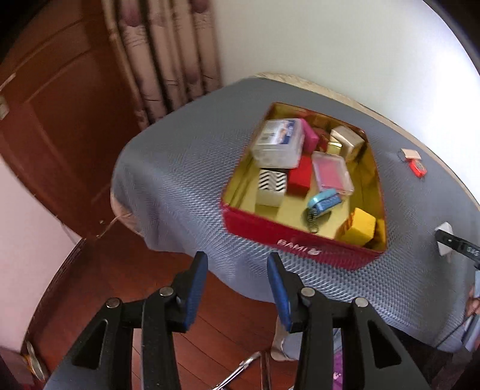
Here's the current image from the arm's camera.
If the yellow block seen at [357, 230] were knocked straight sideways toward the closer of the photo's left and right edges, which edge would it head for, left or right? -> right
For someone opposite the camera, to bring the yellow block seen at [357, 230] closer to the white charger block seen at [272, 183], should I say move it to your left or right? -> right
